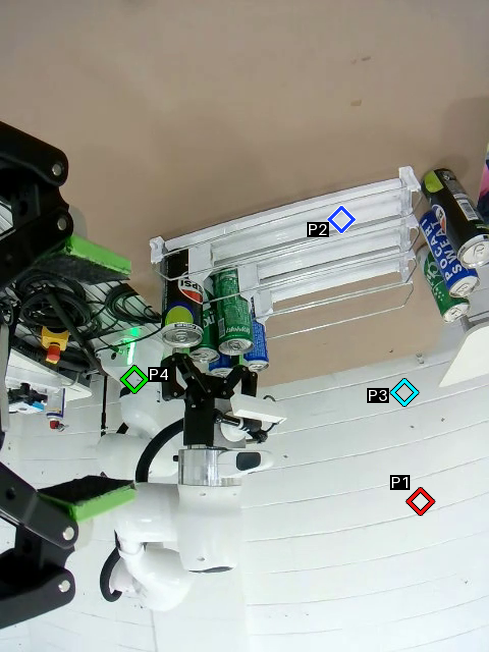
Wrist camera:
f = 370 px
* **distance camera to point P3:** 5.9 feet.
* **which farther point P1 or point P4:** Point P1.
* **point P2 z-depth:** 1.6 feet.
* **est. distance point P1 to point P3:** 1.9 feet.
